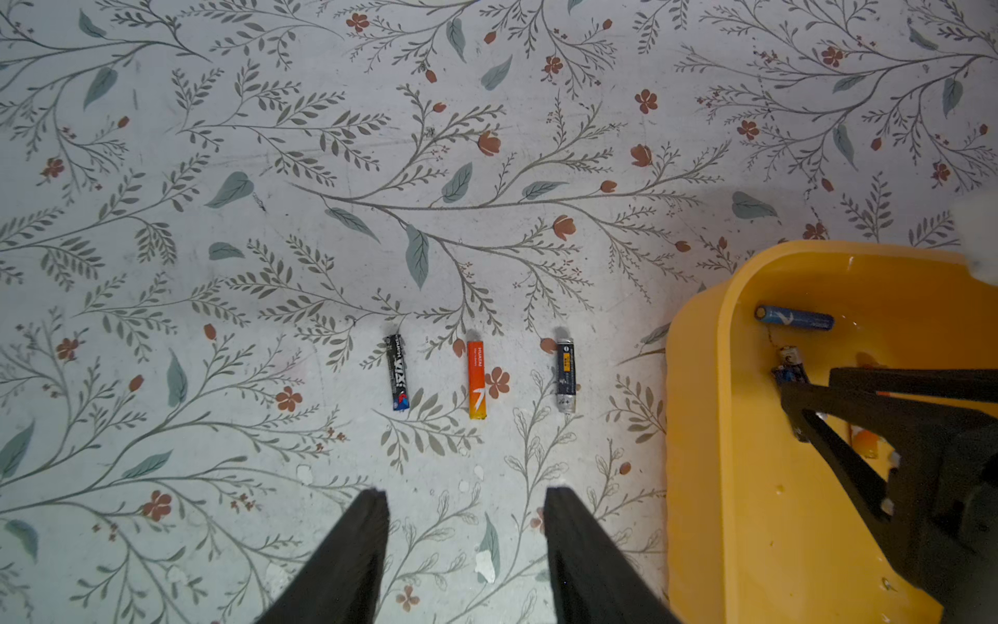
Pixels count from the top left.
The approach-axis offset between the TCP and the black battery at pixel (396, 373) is 106 mm.
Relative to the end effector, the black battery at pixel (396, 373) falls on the left.
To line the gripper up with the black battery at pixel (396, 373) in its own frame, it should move 47 mm left and 37 mm down.
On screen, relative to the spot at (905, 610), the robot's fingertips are higher.
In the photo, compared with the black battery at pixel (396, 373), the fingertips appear lower.
